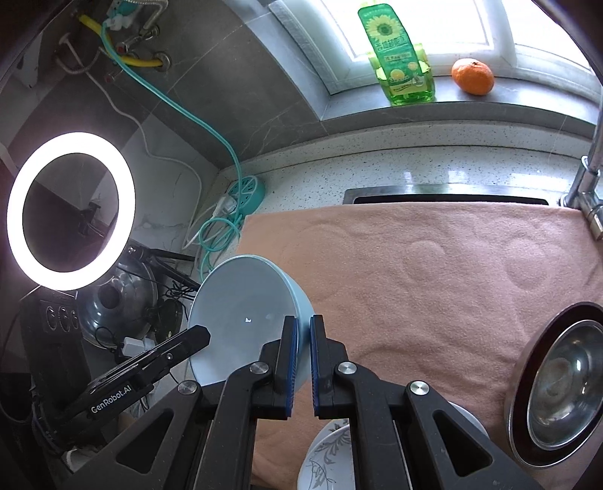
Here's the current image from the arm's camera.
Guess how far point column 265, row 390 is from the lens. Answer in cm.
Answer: About 7.2 centimetres
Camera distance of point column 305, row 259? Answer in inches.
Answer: About 13.2 inches
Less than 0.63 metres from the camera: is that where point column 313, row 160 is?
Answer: Yes
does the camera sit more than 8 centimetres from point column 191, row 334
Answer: Yes
